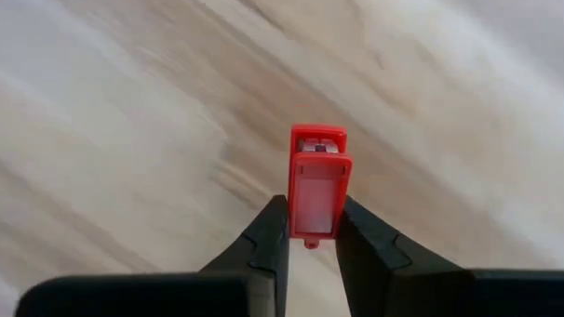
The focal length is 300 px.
### What distance separates the spot at (301, 104) from the camera? Answer in inches. Number only.
5.3

### Find the real distance, not the image one, between the spot at (301, 104) and the small red stapler at (318, 189). Answer in inches. Number only.
2.2

### Quick one: depth of the small red stapler at (318, 189)? Answer in inches. Number only.
3.5

### I'd like to know the distance between the spot at (222, 9) and the spot at (124, 135). Answer in inches. Number only.
2.9

### camera to the spot at (222, 9) distance pls
Answer in inches. Number only.
5.1

### Which of the spot at (68, 304) or the spot at (62, 125) is the shorter distance from the camera?
spot at (68, 304)

